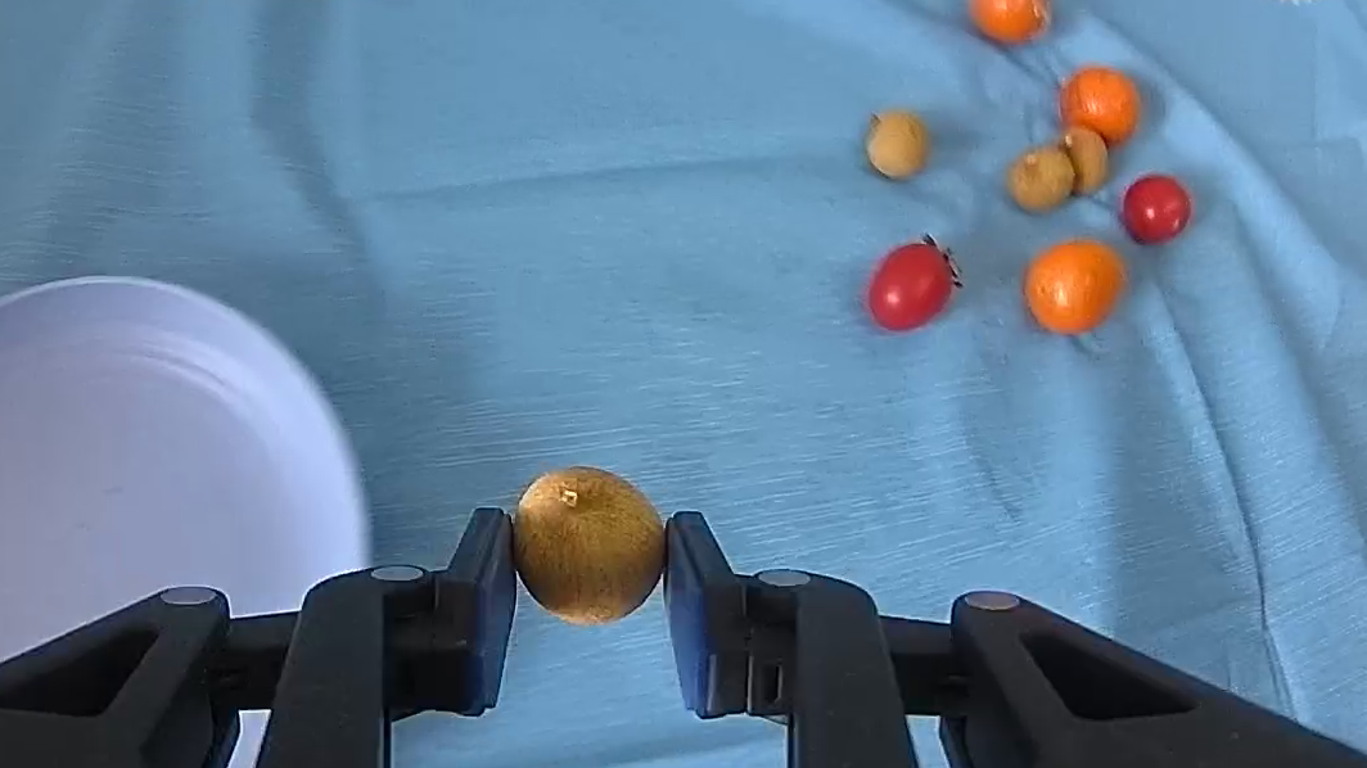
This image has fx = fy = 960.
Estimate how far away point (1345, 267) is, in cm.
35.1
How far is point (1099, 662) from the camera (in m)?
0.079
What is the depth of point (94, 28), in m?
0.367
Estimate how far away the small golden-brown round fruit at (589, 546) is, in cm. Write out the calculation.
Real span ≈ 2.2 cm
Opposite edges: (589, 468), (589, 623)
Span in pixels = 623 - 468 = 155 px
Distance from the camera = focal length * real span / span in pixels = 960 * 2.2 / 155 = 13.6 cm
